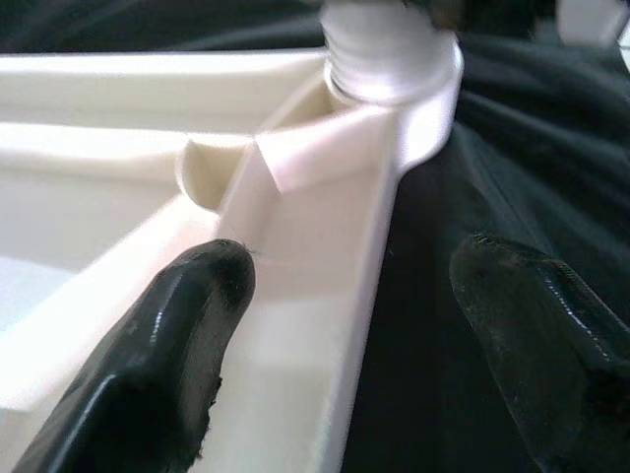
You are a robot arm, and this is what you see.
In this picture, how far from the camera is the spot at pixel [509, 315] in centimeters?
Maybe 7.7cm.
How far apart are the spot at pixel [509, 315] and the spot at pixel [508, 393] in real space, point to point in centimeters?
They're about 1.5cm apart.
How much further from the lens than the spot at pixel [216, 275] is the spot at pixel [42, 287] in centimeters?
The spot at pixel [42, 287] is 13.1cm farther back.
